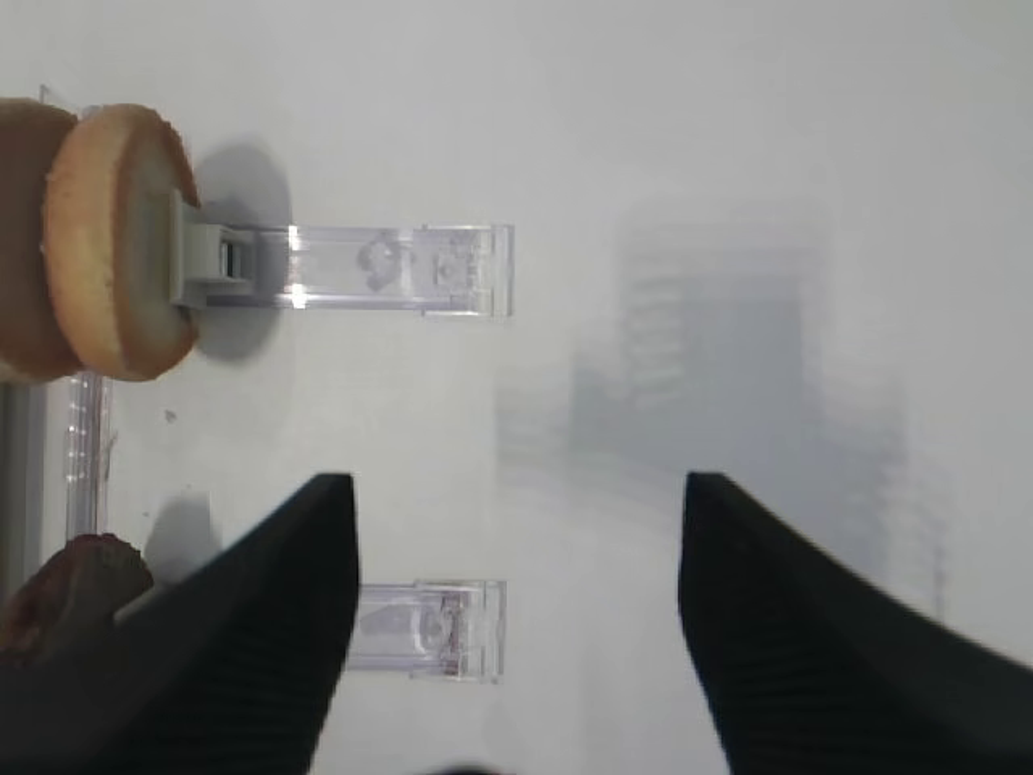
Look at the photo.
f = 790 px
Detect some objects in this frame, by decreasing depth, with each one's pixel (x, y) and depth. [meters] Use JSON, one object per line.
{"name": "bread bun", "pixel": [33, 346], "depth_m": 0.252}
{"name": "bread bun", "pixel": [112, 180], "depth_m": 0.234}

